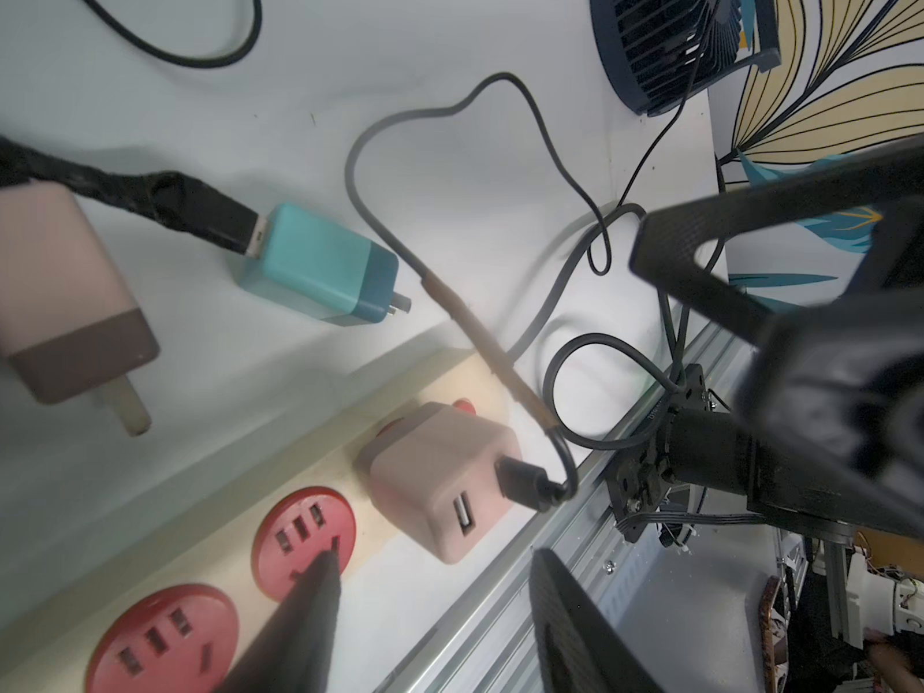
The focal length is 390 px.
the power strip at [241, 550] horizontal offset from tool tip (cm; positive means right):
-6.3
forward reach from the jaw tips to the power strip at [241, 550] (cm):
2.3
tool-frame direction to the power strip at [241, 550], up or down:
down
